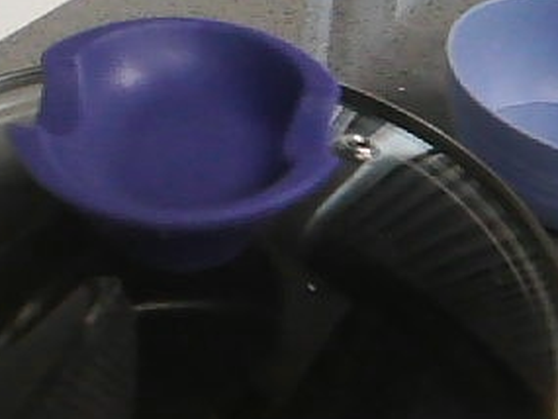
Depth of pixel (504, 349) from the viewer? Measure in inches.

It's 7.5 in away.

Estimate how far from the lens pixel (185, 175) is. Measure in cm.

17.8 cm from the camera.

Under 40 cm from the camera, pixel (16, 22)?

No

